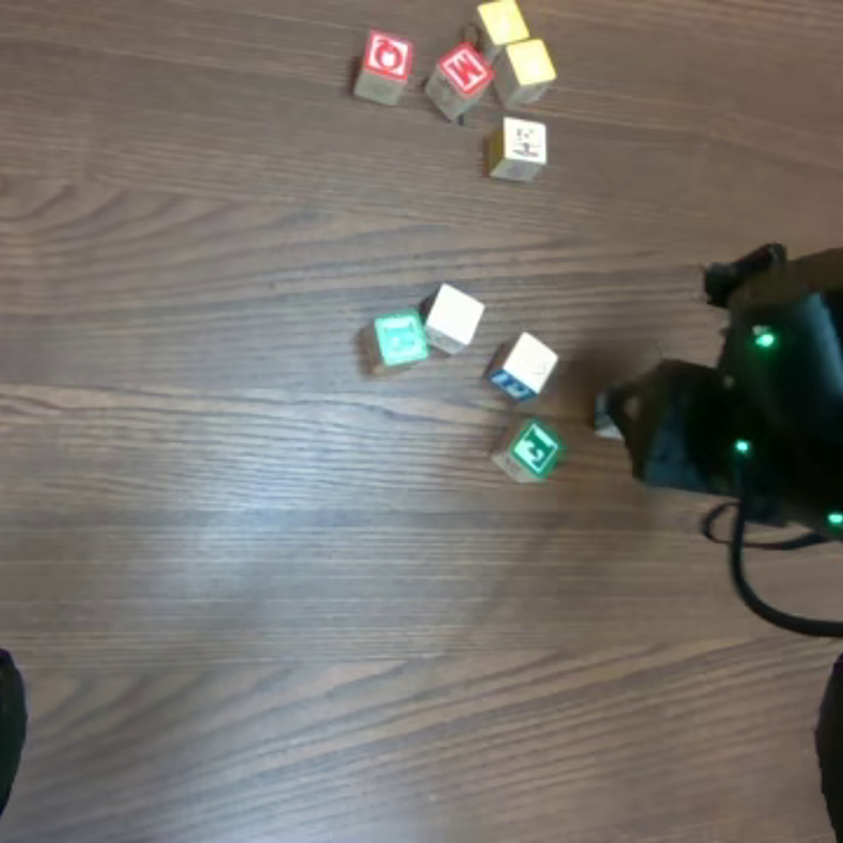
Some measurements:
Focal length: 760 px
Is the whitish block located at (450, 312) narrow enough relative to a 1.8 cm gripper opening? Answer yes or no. no
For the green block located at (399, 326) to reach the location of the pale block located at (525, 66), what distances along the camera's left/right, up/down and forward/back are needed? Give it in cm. 8.5 cm to the right, 18.4 cm up, 5.3 cm forward
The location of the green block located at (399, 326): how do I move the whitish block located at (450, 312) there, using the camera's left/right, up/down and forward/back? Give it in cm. 3.2 cm to the left, 1.0 cm down, 1.1 cm back
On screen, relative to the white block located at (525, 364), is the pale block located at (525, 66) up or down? up
